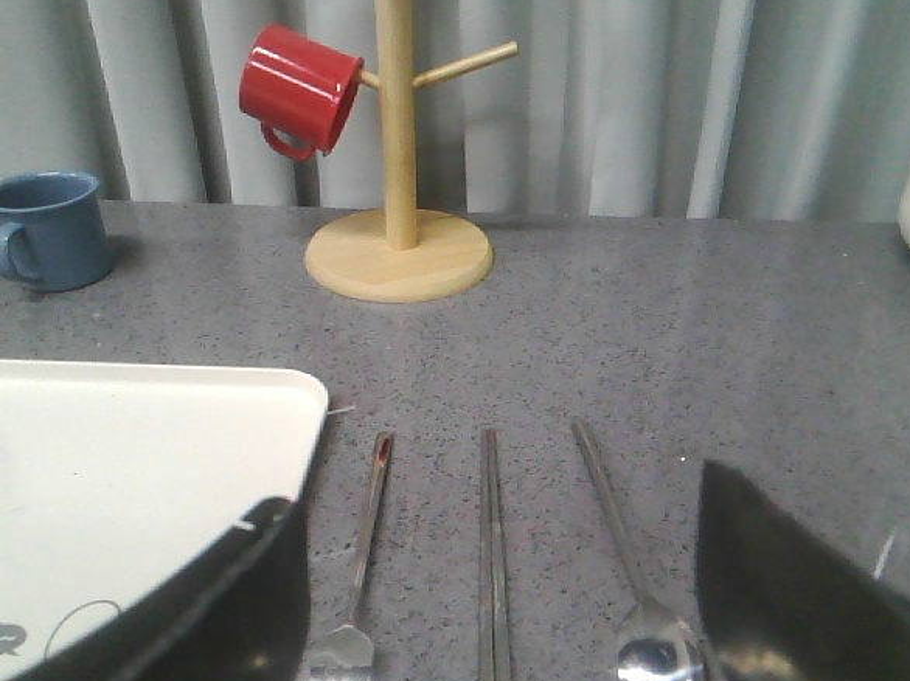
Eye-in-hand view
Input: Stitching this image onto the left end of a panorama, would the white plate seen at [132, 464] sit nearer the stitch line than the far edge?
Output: no
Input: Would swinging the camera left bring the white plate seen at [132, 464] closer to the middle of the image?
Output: yes
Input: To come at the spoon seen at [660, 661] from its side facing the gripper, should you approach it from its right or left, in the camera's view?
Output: left
